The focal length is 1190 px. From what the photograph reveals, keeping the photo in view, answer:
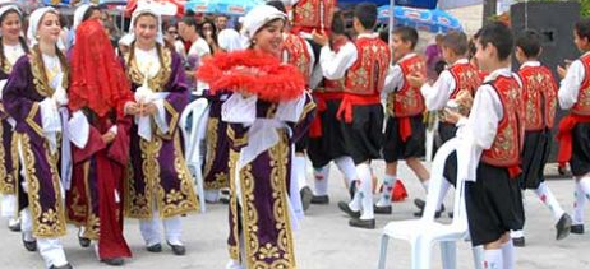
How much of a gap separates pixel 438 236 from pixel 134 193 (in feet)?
8.55

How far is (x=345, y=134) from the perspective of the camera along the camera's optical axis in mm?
9367

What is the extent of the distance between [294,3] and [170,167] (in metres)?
2.58

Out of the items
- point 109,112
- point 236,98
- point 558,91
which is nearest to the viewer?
point 236,98

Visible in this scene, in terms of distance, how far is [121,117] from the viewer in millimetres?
7717

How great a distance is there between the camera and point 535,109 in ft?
25.5

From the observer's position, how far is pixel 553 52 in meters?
11.6

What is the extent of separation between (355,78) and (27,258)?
9.44ft

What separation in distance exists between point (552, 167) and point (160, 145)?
5849mm

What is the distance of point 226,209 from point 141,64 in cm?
232

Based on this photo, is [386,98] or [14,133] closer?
[14,133]

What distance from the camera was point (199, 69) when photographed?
648 centimetres

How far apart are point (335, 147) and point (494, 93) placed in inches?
145

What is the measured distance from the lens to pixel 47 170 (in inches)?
295

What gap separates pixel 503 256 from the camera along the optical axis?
622 centimetres

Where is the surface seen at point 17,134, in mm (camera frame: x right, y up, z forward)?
(-1761, 0, 7539)

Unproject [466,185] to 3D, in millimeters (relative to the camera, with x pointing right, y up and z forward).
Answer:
(900, -268, 6226)

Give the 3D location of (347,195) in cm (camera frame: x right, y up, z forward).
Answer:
(48, -55, 1076)

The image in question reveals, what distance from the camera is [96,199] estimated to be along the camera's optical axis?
25.3ft

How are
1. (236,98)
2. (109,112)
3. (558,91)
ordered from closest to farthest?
1. (236,98)
2. (109,112)
3. (558,91)

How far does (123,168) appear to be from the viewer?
25.8 ft

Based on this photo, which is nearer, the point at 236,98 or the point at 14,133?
the point at 236,98
